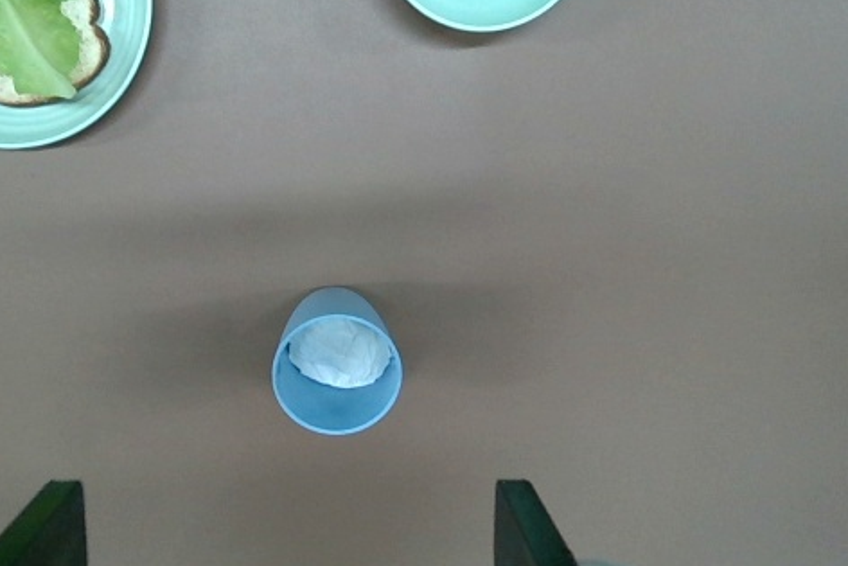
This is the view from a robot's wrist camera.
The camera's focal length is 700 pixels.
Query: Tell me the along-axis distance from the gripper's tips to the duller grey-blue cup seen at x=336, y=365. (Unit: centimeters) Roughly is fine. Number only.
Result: 31
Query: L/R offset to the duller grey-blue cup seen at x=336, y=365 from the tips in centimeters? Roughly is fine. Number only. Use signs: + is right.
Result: 1
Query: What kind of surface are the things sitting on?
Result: They are on a plain, flat, greyish-brown surface.
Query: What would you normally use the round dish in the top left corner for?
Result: Serving food
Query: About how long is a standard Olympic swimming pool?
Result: 50 metres
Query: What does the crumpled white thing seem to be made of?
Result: Paper or tissue
